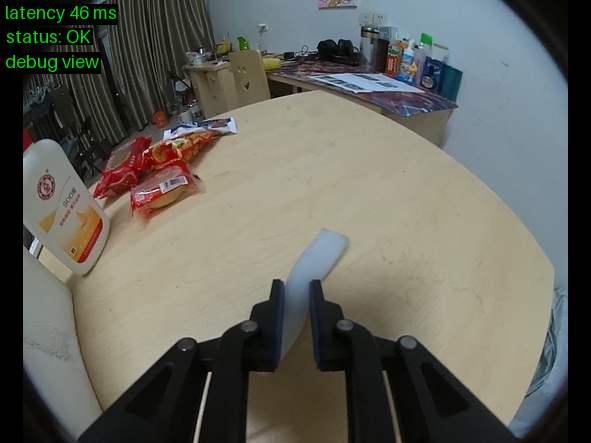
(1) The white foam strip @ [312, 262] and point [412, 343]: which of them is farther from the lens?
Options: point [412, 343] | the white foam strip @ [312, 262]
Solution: the white foam strip @ [312, 262]
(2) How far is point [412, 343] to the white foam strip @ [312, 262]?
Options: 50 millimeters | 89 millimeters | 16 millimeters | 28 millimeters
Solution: 89 millimeters
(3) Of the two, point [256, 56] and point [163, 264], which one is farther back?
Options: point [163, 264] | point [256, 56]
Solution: point [256, 56]
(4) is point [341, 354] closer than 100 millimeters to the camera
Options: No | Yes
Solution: Yes
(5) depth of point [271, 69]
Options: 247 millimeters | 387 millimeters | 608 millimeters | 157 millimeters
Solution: 608 millimeters
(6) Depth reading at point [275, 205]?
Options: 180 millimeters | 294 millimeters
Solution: 180 millimeters
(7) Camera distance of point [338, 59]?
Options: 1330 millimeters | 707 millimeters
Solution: 707 millimeters
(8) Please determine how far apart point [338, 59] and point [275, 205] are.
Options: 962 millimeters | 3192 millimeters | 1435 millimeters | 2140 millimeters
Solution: 962 millimeters
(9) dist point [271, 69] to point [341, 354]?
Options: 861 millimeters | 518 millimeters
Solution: 861 millimeters
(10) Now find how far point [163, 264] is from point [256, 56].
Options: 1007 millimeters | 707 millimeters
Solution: 707 millimeters
